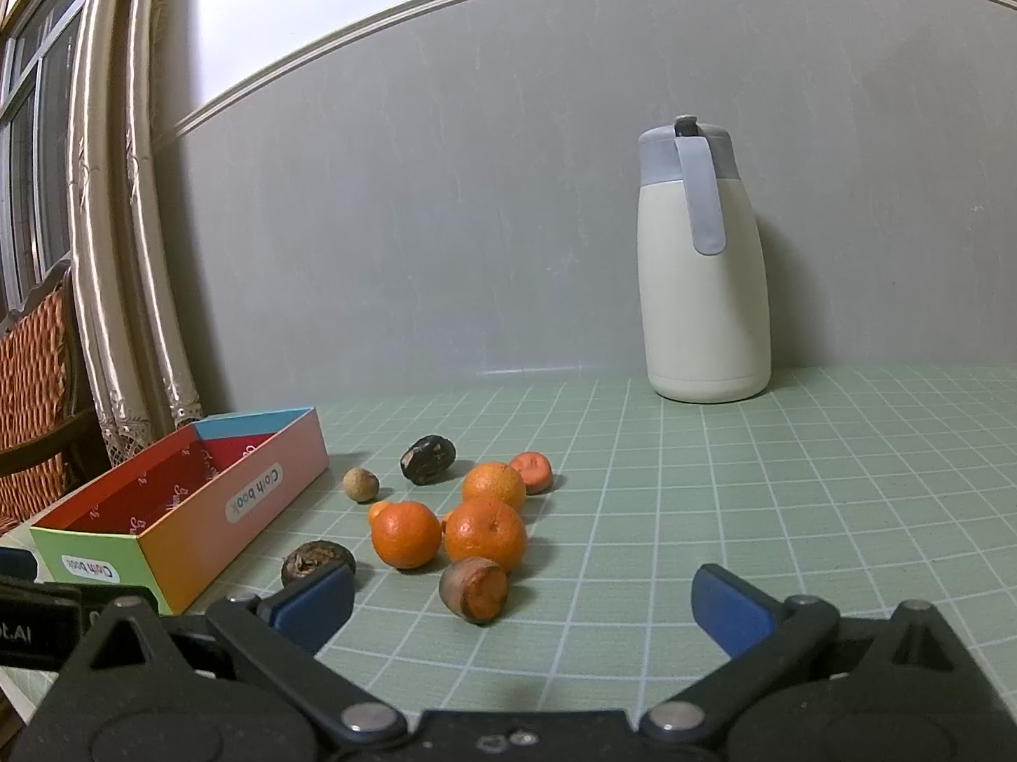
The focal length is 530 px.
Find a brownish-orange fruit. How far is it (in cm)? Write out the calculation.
Location: (485, 526)
Endpoints: (447, 524), (525, 540)
Apparent size = sqrt((525 - 447)^2 + (540 - 524)^2) = 80 px
True size: about 4.1 cm
Distance = focal length * true size / apparent size = 530 * 4.1 / 80 = 27.2 cm
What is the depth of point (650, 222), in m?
0.44
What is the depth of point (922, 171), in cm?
41.6
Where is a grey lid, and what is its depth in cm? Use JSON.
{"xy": [660, 162], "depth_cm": 41.8}
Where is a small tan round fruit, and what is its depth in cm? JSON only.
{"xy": [473, 586], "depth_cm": 22.7}
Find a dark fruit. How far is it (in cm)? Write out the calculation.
Location: (426, 459)
Endpoints: (408, 479), (447, 439)
Apparent size = sqrt((447 - 408)^2 + (479 - 439)^2) = 56 px
True size: about 4.3 cm
Distance = focal length * true size / apparent size = 530 * 4.3 / 56 = 40.7 cm
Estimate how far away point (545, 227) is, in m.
0.58
